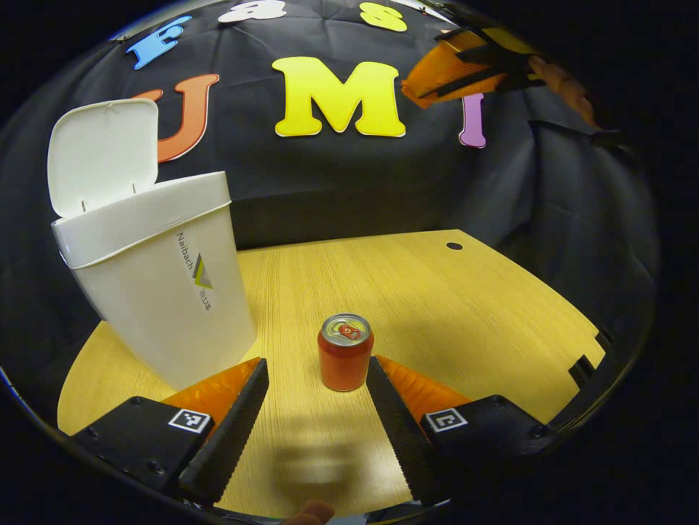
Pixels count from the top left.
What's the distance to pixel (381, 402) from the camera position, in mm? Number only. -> 106
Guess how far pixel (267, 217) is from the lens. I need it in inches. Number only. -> 22.2
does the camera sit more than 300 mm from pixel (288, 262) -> yes
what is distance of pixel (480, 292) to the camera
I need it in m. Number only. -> 0.455
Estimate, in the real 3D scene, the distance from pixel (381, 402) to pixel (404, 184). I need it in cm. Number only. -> 62.4
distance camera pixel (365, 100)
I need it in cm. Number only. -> 46.2
